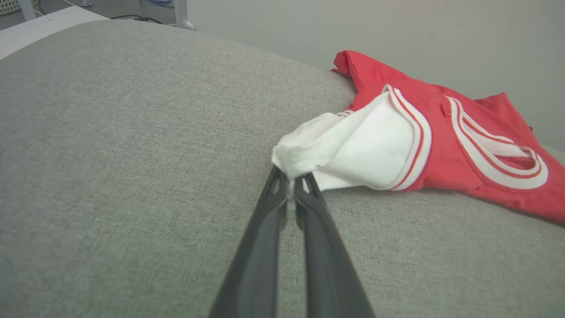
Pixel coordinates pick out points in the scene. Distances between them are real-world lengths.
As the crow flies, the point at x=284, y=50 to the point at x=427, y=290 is 0.50m.
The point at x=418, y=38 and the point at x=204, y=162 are 0.50m apart.
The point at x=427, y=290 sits 0.13m from the camera.
